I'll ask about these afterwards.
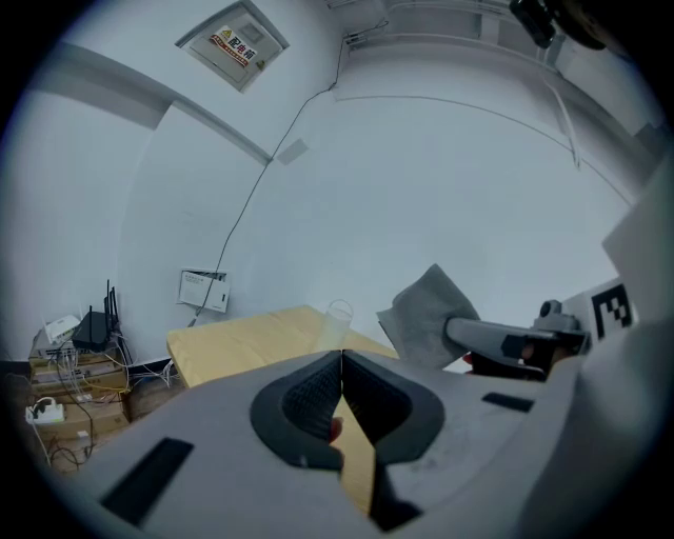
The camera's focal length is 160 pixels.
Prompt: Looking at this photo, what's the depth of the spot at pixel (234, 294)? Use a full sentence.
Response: Measured from the camera, the spot at pixel (234, 294) is 97.1 centimeters away.

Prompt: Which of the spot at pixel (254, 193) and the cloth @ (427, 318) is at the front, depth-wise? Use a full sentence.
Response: Of the cloth @ (427, 318) and the spot at pixel (254, 193), the one nearer the lens is the cloth @ (427, 318).

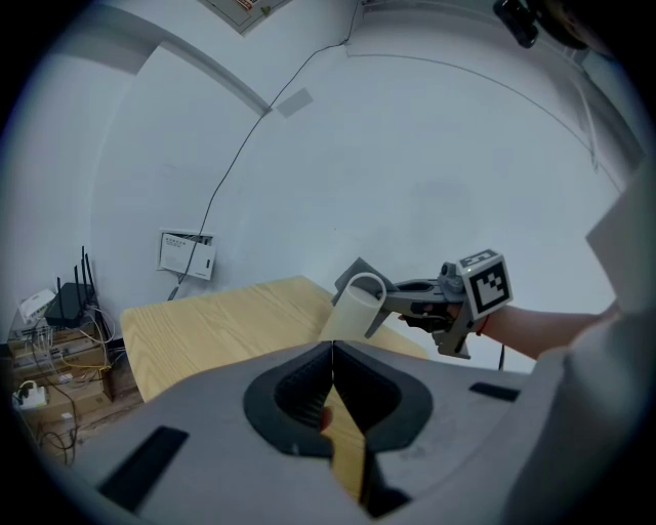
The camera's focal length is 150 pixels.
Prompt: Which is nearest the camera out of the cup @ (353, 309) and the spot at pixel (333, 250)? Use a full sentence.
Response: In this photo, of the cup @ (353, 309) and the spot at pixel (333, 250), the one closer to the camera is the cup @ (353, 309).

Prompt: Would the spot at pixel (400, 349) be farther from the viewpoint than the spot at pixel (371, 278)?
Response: Yes.

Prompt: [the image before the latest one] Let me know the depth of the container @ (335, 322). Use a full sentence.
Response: The picture puts the container @ (335, 322) at a depth of 31.4 centimeters.

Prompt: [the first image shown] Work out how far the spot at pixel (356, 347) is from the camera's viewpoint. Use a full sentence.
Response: Seen from the camera, the spot at pixel (356, 347) lies at a depth of 54.5 centimeters.

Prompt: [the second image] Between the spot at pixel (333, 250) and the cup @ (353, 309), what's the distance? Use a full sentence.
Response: Taking depth into account, the spot at pixel (333, 250) and the cup @ (353, 309) are 44.1 centimeters apart.

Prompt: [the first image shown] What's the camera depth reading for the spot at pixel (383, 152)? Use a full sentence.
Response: Looking through the camera, the spot at pixel (383, 152) is about 68.2 centimeters away.

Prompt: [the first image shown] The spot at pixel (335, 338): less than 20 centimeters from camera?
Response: No.

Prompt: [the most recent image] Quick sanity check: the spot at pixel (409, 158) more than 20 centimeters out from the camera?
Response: Yes.

